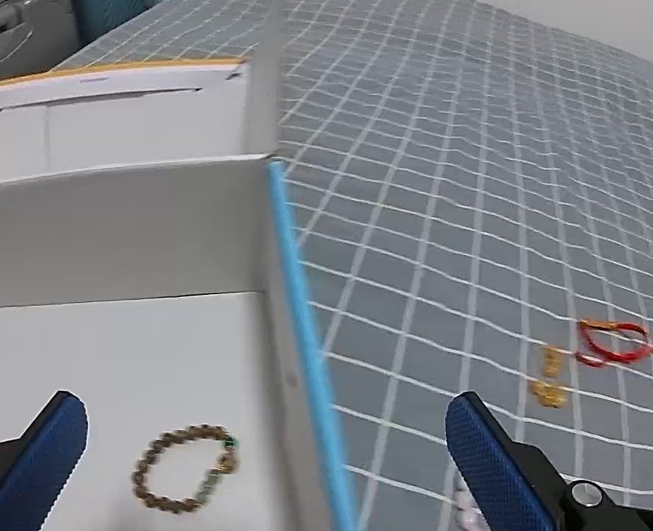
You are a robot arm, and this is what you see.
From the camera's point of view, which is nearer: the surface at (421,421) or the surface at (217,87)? Should be the surface at (421,421).
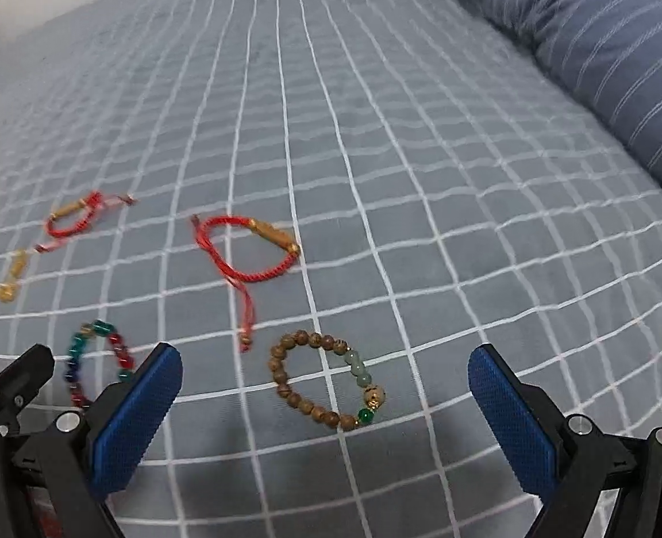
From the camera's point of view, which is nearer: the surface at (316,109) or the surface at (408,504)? Should be the surface at (408,504).
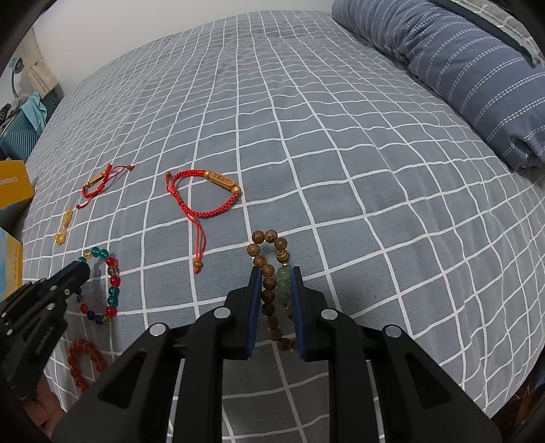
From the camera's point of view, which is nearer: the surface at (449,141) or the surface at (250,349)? Should be the surface at (250,349).
